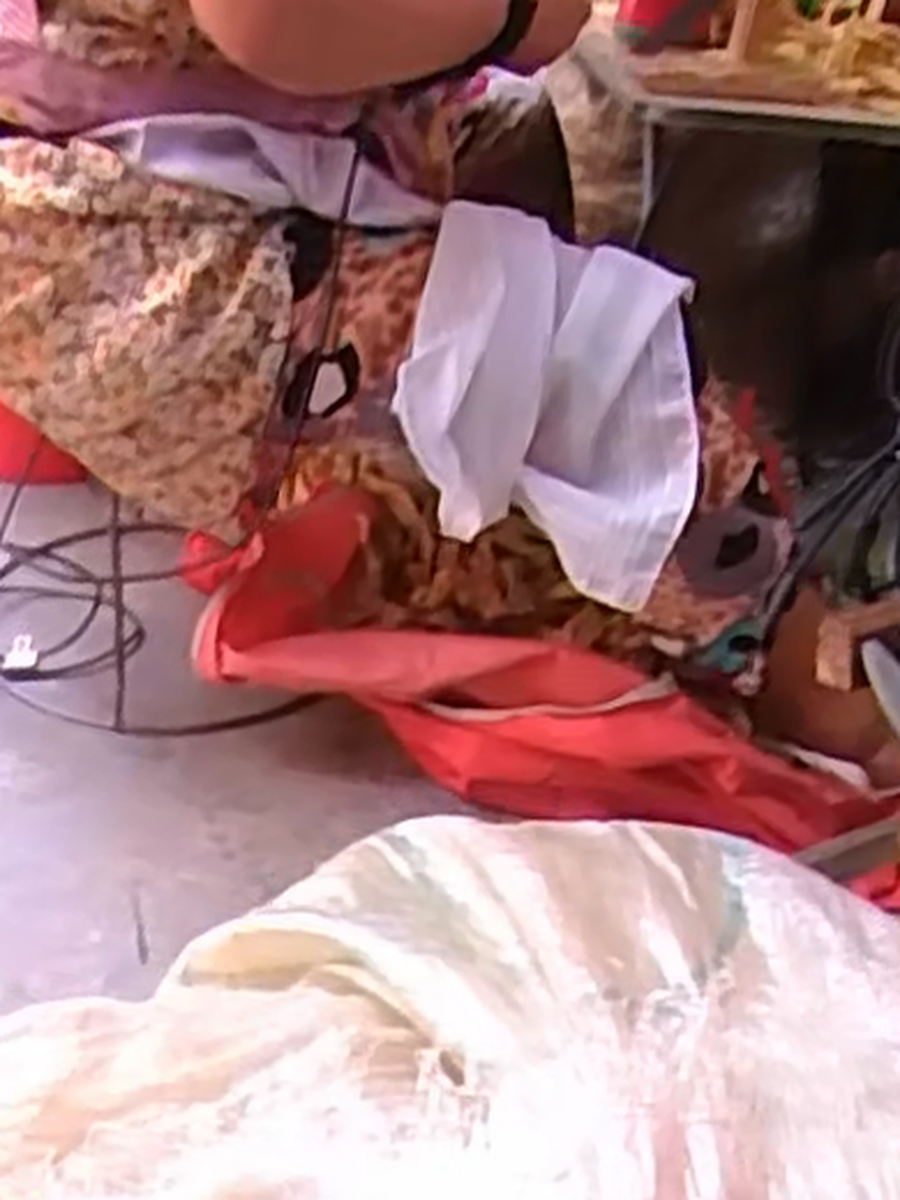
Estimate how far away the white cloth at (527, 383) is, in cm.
99.9
